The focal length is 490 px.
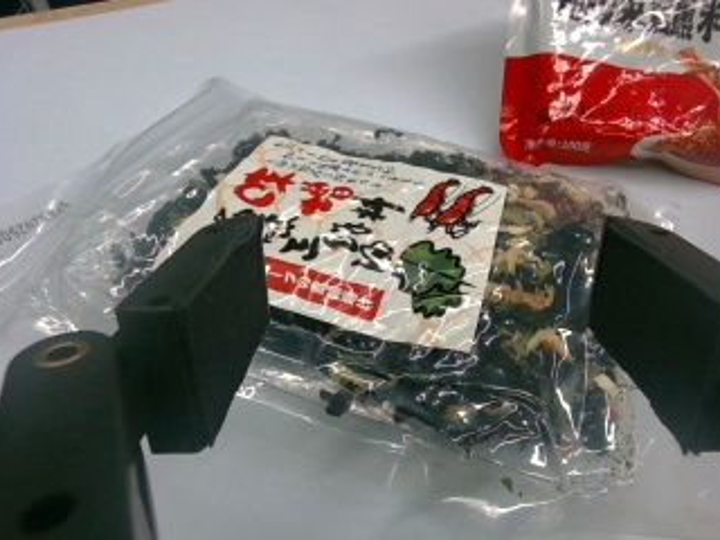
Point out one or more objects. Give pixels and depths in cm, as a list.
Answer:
- bag [374, 293]: 17.7 cm

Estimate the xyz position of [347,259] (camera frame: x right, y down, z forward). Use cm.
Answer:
(-0.4, -0.4, 18.8)

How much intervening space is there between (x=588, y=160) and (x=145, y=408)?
262 millimetres

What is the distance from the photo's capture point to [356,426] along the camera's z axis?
15.7 centimetres

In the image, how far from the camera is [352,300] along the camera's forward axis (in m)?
0.176

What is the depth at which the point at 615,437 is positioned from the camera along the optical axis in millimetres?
149

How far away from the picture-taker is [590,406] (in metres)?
0.154

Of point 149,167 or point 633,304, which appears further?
point 149,167

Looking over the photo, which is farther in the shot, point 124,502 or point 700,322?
point 700,322

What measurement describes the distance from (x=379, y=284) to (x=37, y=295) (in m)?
0.126

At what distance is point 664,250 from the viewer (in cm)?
8.8

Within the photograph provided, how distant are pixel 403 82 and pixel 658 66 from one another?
15.7 cm

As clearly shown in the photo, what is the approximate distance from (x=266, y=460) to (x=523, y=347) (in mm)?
92

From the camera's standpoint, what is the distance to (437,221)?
0.664ft

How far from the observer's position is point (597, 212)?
8.70 inches

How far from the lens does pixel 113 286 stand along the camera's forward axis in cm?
18.6

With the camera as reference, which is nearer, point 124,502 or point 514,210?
point 124,502

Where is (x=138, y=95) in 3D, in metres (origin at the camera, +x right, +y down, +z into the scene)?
(-0.131, -0.104, 0.302)
